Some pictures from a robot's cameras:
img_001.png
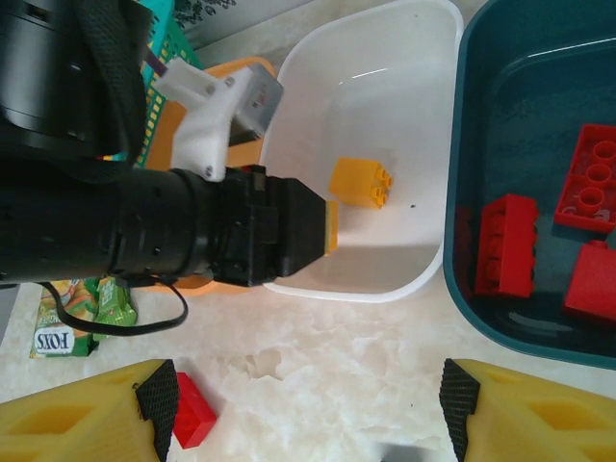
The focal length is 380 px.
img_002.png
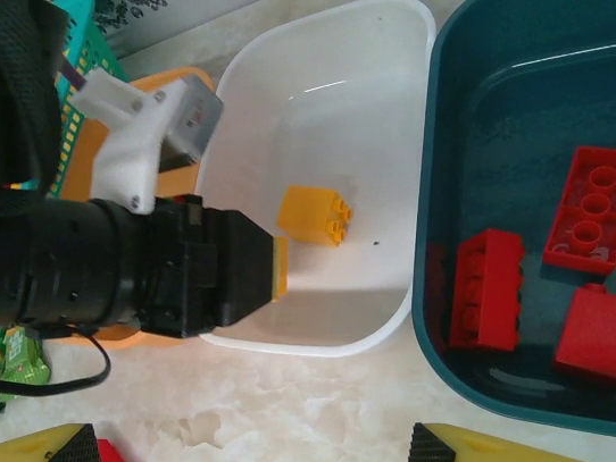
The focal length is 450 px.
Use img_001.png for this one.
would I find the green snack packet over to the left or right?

left

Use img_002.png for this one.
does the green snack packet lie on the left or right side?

left

